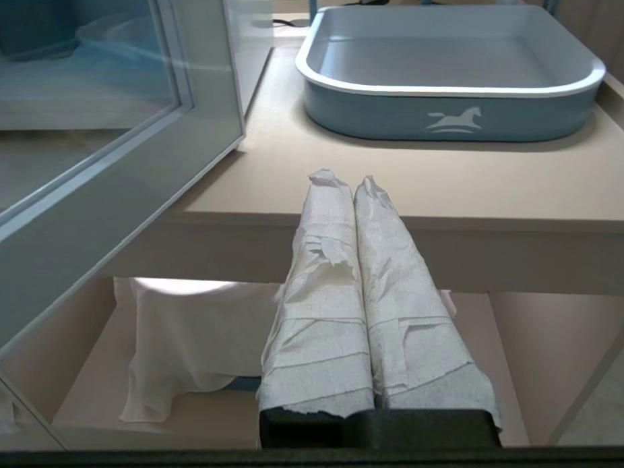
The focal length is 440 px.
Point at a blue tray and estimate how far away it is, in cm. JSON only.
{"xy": [453, 70], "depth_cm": 63.4}
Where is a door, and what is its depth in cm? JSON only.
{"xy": [48, 118], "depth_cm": 49.8}
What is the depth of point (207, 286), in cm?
66.8
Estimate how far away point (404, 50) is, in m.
0.691
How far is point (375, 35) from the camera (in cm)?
73.1
